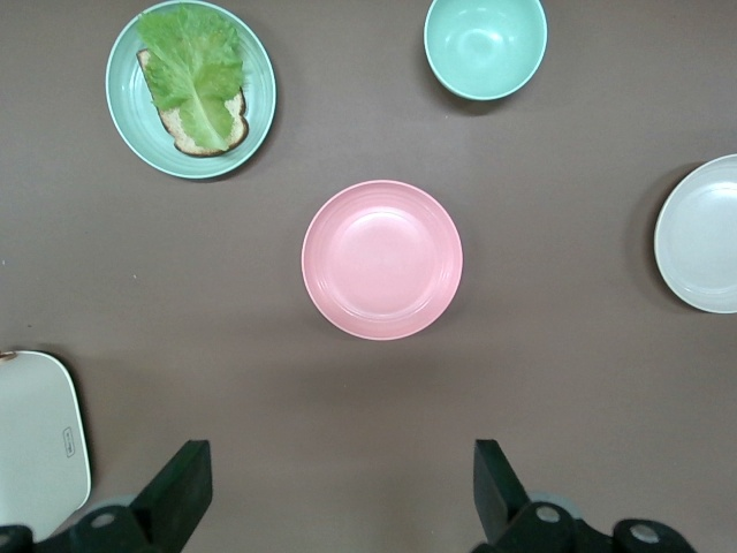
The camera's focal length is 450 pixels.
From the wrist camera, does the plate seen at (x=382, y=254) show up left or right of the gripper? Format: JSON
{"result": "right"}
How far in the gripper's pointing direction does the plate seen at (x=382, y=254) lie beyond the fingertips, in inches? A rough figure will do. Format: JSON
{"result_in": 16}
